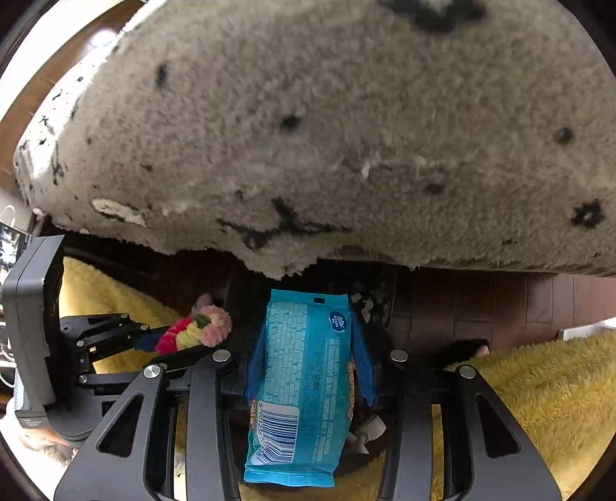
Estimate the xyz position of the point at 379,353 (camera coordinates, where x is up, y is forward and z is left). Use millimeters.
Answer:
(-36, 77, -26)

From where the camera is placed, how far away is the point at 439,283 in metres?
0.407

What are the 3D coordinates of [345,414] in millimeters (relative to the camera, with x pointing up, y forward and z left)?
(-72, 87, -17)

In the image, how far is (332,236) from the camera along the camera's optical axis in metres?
0.153

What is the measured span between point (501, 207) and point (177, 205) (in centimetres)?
19.8

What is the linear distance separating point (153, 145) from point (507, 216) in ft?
0.594

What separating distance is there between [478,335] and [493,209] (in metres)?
0.407

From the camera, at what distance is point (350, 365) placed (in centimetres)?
9.6

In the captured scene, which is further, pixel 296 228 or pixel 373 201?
pixel 296 228

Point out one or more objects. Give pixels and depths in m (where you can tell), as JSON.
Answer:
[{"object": "shaggy grey rug", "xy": [327, 135], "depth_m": 0.077}, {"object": "dark reddish-brown wood plank floor", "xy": [539, 305]}]

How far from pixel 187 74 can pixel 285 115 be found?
0.044 meters

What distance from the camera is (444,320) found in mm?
385

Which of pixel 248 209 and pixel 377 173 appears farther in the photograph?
pixel 248 209

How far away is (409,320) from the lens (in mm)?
406

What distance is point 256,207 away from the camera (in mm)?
136

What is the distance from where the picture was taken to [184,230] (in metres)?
0.201

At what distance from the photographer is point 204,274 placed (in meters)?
0.547

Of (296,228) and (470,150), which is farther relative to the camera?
(296,228)
